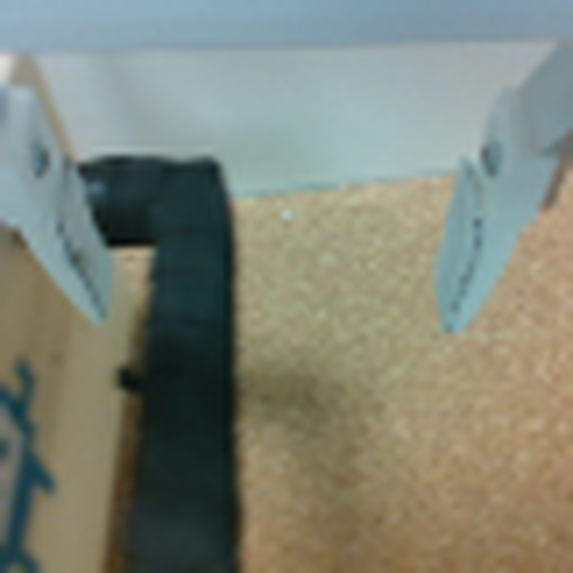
Estimate the distance from the camera to the black handle located at <173, 350>. Answer in centimeters. No need to be exact. -> I'd say 21 cm.
Report the depth value at the light-wood drawer located at <38, 435>. Answer in centimeters. No need to be exact. -> It's roughly 27 cm from the lens.
Looking at this photo, is pixel <371, 385> farther from the camera than pixel <53, 406>? Return a boolean. -> true
Check whether the distance from the camera to pixel <152, 435> exceeds 9.8 cm. Return a boolean. -> true
Which is farther from the spot the photo was taken from, pixel <31, 279> or pixel <244, 67>? -> Pixel <244, 67> lies farther out.
Measured from the camera, is pixel <484, 102> farther than pixel <215, 244>? Return a boolean. -> true
In the actual world, pixel <31, 279> is how far from the light-wood drawer located at <38, 435> (centimeters)? No need to be exact. -> 6 cm or so.
